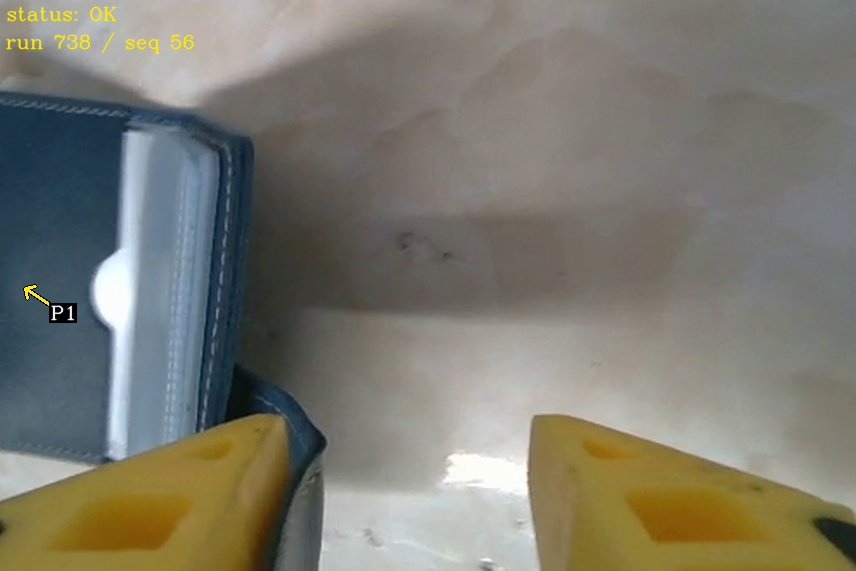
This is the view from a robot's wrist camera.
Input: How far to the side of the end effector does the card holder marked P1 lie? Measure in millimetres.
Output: left by 107
